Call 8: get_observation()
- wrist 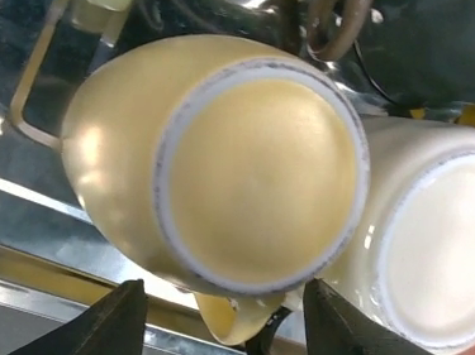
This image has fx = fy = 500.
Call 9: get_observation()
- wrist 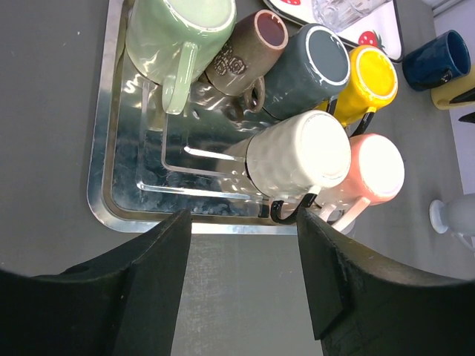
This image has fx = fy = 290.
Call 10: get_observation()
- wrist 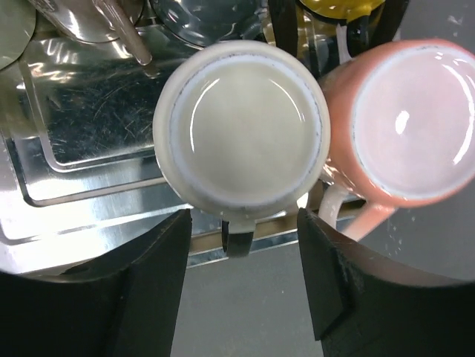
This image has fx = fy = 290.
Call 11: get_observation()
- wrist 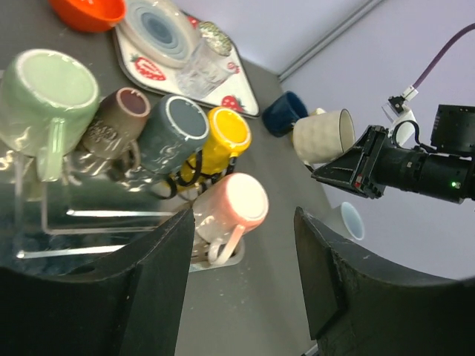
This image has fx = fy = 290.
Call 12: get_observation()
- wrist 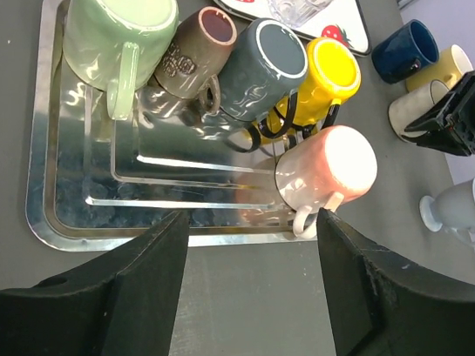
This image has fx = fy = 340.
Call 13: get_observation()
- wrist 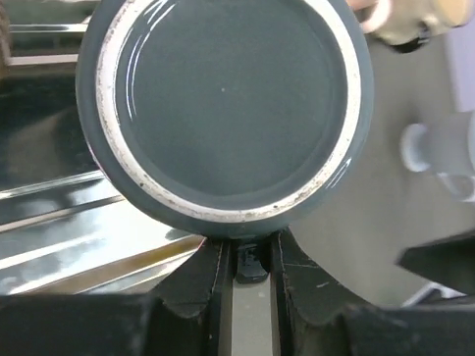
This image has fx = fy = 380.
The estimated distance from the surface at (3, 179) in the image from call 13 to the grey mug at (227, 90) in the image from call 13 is 22.0 centimetres.
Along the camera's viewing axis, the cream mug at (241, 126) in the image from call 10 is 12.8 centimetres out.
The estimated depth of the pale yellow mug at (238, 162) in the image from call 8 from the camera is 11.2 centimetres.
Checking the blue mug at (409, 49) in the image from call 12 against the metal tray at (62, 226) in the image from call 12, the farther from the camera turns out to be the blue mug.
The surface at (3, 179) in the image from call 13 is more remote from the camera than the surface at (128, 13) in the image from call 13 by 16.5 centimetres.
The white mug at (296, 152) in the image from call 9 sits 27.8 centimetres from the camera.
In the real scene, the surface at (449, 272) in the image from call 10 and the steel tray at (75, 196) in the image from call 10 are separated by 32.3 centimetres, point to point.
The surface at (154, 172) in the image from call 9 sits 28.7 centimetres from the camera.
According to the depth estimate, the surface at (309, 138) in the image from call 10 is 13.4 centimetres from the camera.
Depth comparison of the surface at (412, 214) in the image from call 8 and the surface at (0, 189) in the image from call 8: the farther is the surface at (0, 189) in the image from call 8.
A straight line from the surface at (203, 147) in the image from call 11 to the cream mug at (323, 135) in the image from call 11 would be 19.5 centimetres long.
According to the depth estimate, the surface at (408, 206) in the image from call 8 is 15.4 centimetres from the camera.
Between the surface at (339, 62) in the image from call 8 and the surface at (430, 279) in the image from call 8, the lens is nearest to the surface at (430, 279) in the image from call 8.
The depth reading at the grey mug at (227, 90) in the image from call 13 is 10.0 centimetres.
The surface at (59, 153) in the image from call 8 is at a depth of 19.5 centimetres.
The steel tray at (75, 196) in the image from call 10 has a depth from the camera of 20.2 centimetres.
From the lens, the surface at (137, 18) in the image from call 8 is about 20.1 centimetres away.
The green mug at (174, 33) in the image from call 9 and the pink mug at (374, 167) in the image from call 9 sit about 24.5 centimetres from each other.
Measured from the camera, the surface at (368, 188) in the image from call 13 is 45.4 centimetres away.
